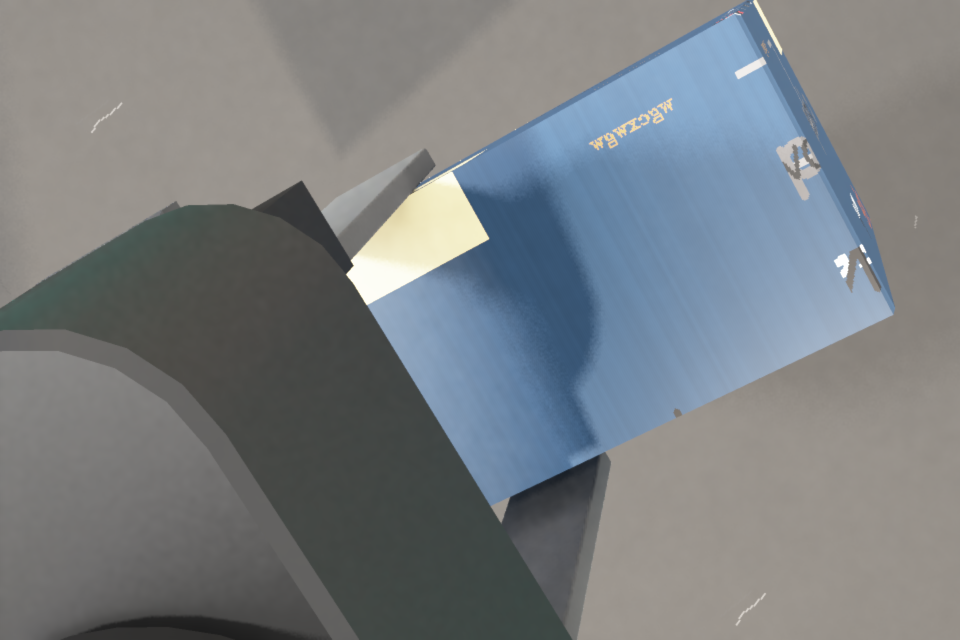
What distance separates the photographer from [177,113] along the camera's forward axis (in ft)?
1.742

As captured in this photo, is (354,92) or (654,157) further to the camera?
(354,92)

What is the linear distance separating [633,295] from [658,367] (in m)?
0.014

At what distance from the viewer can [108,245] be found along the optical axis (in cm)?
16.9

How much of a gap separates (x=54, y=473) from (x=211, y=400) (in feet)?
0.053

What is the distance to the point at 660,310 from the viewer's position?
10.51 inches

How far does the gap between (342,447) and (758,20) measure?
183mm

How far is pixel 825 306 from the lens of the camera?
0.855 ft

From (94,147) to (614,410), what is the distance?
1.028 feet

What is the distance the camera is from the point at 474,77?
53.6 centimetres

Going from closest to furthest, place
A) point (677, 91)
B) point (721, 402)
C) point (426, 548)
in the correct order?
point (426, 548) → point (677, 91) → point (721, 402)

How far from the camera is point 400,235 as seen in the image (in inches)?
10.77

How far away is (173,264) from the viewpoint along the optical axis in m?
0.154

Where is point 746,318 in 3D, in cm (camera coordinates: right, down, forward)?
(4.8, 0.0, 26.4)

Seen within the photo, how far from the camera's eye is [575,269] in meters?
0.268

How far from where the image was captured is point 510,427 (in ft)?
0.913

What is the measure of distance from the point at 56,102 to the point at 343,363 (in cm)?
40.0

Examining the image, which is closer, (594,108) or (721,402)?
(594,108)

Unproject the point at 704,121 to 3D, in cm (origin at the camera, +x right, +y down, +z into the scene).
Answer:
(3.9, -3.5, 25.7)

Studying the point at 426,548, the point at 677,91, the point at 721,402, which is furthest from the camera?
the point at 721,402

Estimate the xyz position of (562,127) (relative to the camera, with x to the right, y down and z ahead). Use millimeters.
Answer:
(15, -34, 263)

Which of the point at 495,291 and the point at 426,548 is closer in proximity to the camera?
the point at 426,548

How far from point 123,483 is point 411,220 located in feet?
0.469
